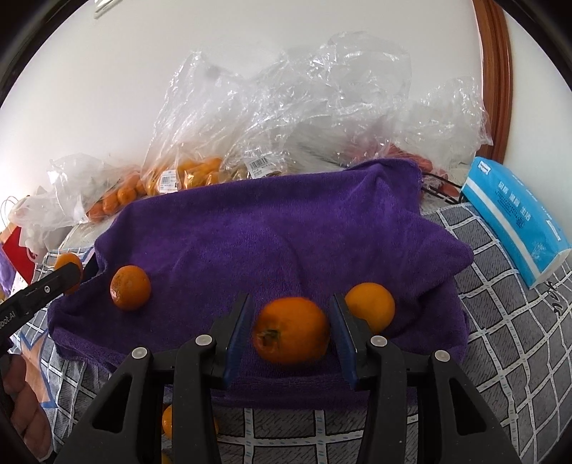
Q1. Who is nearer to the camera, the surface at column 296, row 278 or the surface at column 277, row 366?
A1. The surface at column 277, row 366, by the look of it.

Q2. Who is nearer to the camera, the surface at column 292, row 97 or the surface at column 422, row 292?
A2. The surface at column 422, row 292, by the look of it.

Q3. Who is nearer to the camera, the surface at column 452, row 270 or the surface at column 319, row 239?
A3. The surface at column 452, row 270, by the look of it.

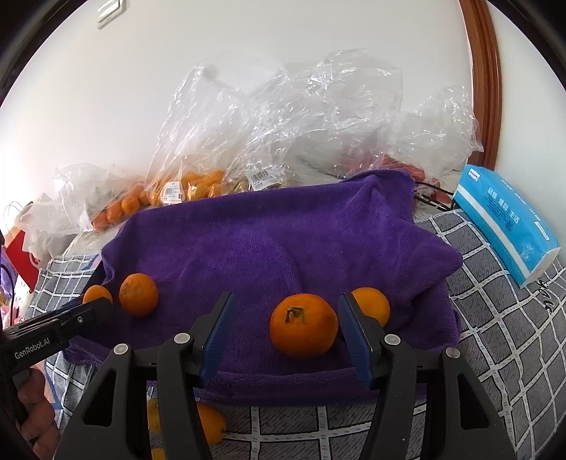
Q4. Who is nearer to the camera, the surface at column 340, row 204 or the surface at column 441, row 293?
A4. The surface at column 441, row 293, by the look of it.

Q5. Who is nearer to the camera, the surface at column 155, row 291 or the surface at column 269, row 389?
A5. The surface at column 269, row 389, by the look of it.

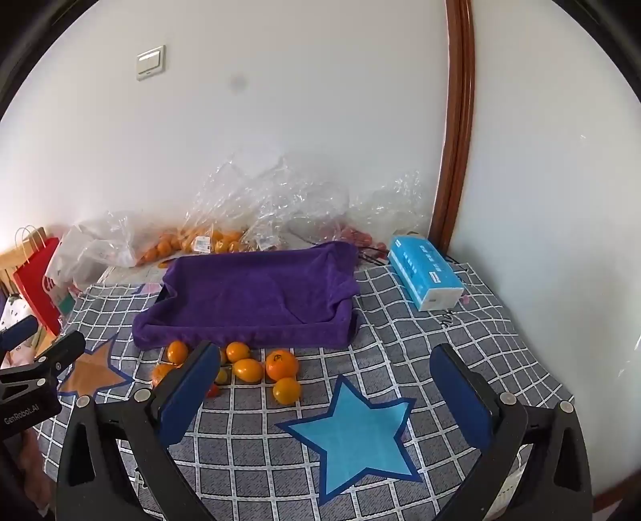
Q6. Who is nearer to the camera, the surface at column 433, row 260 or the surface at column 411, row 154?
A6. The surface at column 433, row 260, by the look of it.

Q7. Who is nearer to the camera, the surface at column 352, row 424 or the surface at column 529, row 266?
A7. The surface at column 352, row 424, by the look of it.

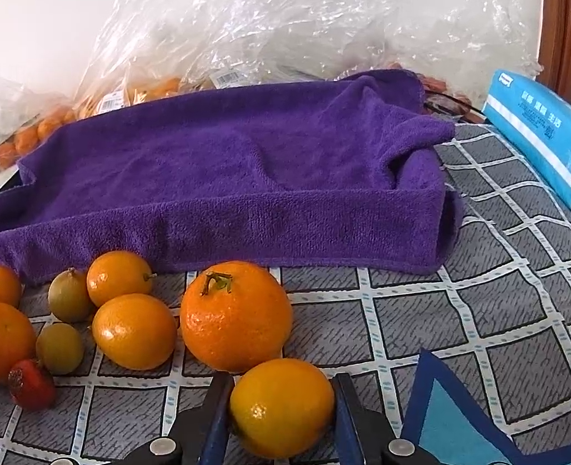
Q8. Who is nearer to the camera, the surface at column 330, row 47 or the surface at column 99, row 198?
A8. The surface at column 99, row 198, by the look of it.

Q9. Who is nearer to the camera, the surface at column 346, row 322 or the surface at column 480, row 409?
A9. The surface at column 480, row 409, by the look of it.

